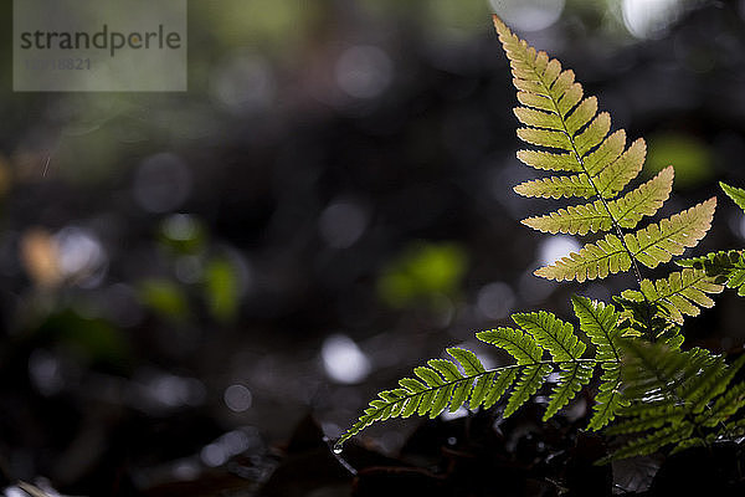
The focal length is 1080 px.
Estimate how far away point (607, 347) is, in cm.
32.9
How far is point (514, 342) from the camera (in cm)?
33.2
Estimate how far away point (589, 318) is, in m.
0.327
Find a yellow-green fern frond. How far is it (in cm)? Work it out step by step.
Pixel: (591, 173)
Edge pixels: (494, 19), (651, 267)
Apparent size = sqrt((651 - 494)**2 + (267 - 19)**2) = 294 px
Real size ~ 9.0 cm
Distance = focal length * real size / apparent size = 1080 * 9.0 / 294 = 33.1 cm
